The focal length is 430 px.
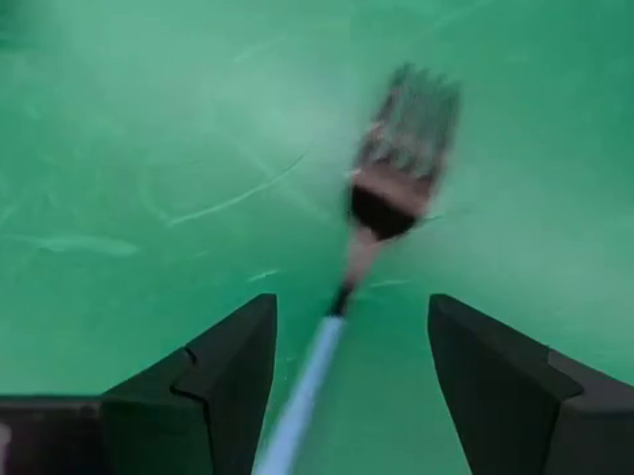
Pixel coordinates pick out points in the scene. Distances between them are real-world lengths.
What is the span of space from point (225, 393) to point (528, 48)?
0.151m

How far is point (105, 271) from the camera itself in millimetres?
154

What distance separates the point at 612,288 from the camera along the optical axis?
149 mm

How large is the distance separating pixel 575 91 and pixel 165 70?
5.69 inches

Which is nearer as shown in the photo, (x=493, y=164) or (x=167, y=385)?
(x=167, y=385)

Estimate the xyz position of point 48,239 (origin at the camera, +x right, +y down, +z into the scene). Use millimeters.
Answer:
(-98, 1, 155)

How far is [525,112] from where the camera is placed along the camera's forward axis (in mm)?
150

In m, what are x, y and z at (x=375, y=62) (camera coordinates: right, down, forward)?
(0.021, -0.062, 0.151)

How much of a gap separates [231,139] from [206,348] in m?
0.096

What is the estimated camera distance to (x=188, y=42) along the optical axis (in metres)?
0.153

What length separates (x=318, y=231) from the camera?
152 millimetres

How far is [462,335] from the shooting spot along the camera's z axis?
8.5cm

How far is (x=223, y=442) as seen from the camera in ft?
0.215

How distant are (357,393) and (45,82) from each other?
159 millimetres

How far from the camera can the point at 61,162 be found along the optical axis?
15.4 centimetres

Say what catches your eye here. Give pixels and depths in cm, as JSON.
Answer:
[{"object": "light blue fork", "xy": [381, 210], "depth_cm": 15.0}]

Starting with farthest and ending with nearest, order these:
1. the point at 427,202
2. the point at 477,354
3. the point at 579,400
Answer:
the point at 427,202, the point at 477,354, the point at 579,400

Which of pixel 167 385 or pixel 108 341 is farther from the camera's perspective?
pixel 108 341
